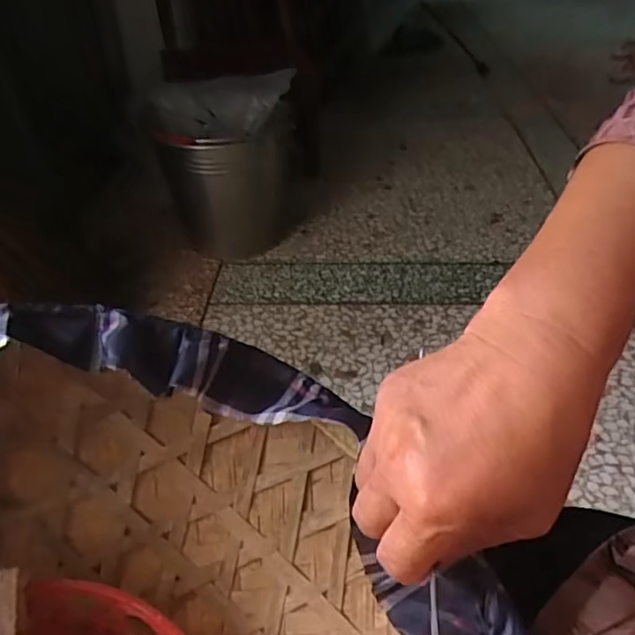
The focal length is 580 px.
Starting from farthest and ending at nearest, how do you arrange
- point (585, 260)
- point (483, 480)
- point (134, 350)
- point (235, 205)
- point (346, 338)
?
point (235, 205), point (346, 338), point (134, 350), point (585, 260), point (483, 480)

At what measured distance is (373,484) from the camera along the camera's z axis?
246 mm

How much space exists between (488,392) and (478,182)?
146.0 centimetres

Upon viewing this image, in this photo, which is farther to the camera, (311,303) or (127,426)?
(311,303)

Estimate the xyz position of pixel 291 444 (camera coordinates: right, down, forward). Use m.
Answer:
(-0.015, 0.072, 0.326)

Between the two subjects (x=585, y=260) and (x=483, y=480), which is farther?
(x=585, y=260)

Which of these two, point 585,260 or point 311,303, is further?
point 311,303

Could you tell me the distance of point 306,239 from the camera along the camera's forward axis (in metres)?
1.334

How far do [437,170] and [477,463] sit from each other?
5.002ft

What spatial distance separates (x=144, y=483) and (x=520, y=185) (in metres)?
1.504

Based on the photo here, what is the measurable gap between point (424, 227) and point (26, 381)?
1.187 metres

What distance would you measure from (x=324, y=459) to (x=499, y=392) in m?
0.127

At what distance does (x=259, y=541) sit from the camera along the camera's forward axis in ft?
1.061

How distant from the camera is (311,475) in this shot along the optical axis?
1.060 ft

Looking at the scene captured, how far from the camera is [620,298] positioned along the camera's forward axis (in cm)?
23.0

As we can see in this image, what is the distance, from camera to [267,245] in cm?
131.2

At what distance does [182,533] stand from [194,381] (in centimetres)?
9.5

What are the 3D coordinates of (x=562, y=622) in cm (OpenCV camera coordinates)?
(12.5, 15.6, 29.7)

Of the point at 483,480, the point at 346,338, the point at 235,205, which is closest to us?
the point at 483,480

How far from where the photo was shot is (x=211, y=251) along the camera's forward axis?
1295mm

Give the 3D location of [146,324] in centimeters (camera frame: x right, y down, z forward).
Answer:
(-9.4, 0.4, 31.8)

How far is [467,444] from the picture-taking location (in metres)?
0.221

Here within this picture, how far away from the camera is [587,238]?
0.817 feet
